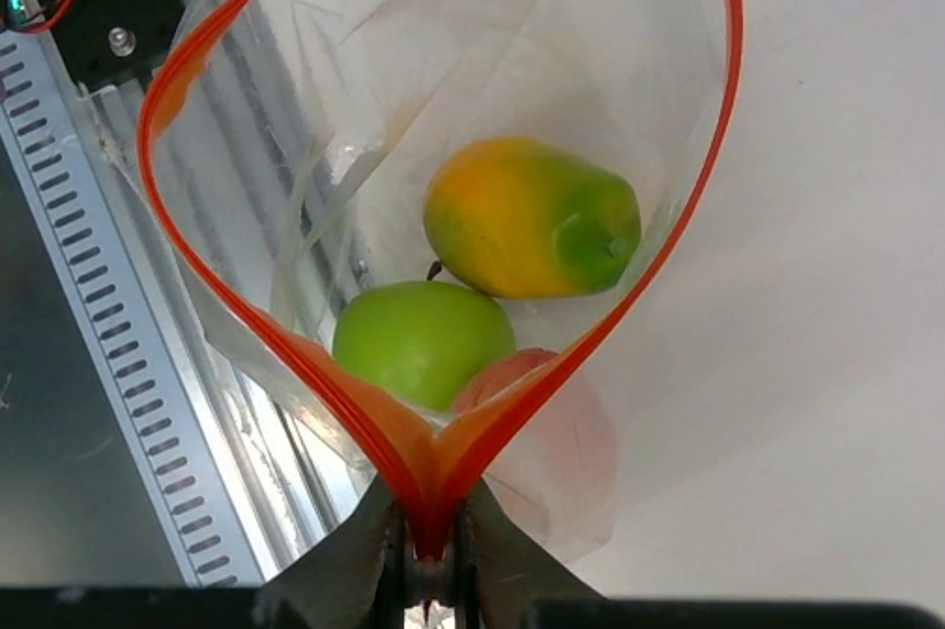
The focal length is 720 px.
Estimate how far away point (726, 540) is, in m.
0.374
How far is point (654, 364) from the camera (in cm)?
37.9
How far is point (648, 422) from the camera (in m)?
0.379
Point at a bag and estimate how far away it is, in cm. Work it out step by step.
Pixel: (345, 98)
Edges: (176, 248), (670, 248)
Apparent size = 670 − 176 = 494 px
Real size ≈ 26.9 cm
Distance from the camera = focal length × real size ÷ apparent size = 720 × 26.9 ÷ 494 = 39.2 cm
